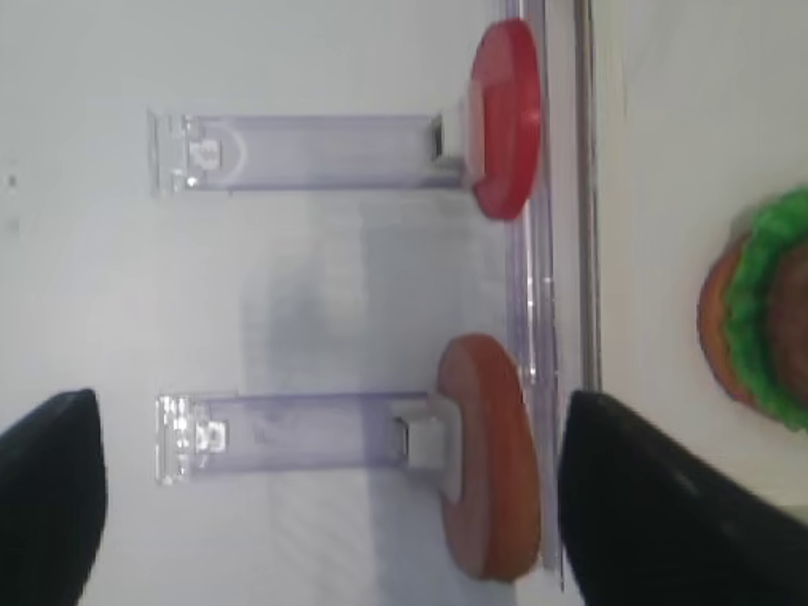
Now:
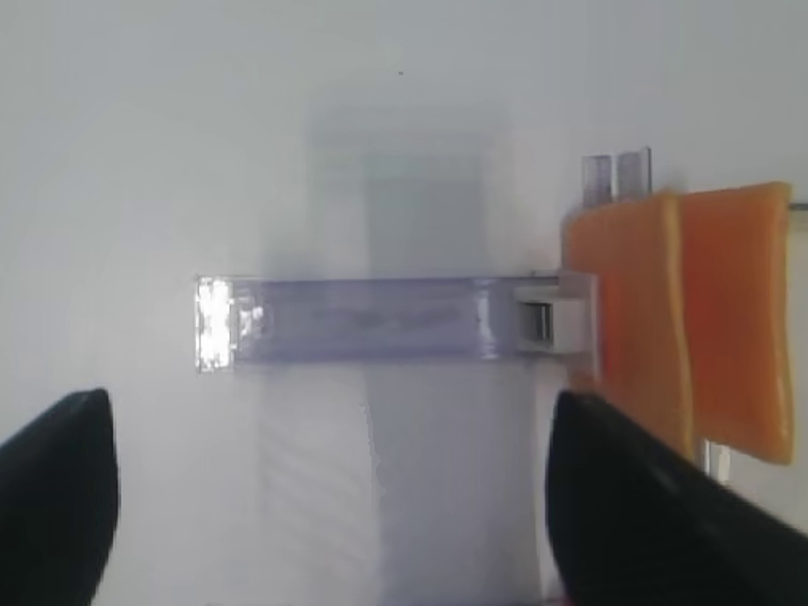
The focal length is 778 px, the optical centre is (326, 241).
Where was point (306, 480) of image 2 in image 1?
[242, 2]
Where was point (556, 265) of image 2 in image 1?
out of view
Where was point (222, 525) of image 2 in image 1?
[167, 36]
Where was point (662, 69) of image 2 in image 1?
out of view
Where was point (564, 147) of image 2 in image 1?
out of view
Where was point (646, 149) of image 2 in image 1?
out of view
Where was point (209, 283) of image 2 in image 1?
out of view
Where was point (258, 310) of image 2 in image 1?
out of view
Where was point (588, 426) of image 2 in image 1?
on the gripper
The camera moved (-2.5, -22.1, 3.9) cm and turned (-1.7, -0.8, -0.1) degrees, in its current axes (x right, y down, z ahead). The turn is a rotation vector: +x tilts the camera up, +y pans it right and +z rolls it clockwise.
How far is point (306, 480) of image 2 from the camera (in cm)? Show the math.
In image 1: (242, 2)
Lens distortion: small
With the camera's turn undone = (242, 2) rotated by (1.7, 0.8, 0.1) degrees = (253, -23)
Shift in y = -23 − 480 = -503 px
Pixels from centre = -23 − 241 = -264 px
Depth = (focal length × move down − pixels from centre × move ahead) ÷ shift = (778 × (-22.1) − (-264) × 3.9) ÷ (-503) = (-17193.8 − (-1029.6)) ÷ (-503) = -16164.2 ÷ (-503) = 32.1 cm
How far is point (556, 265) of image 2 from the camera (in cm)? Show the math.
In image 1: out of view, so can't triangulate
Estimated depth ≈ 33.0 cm
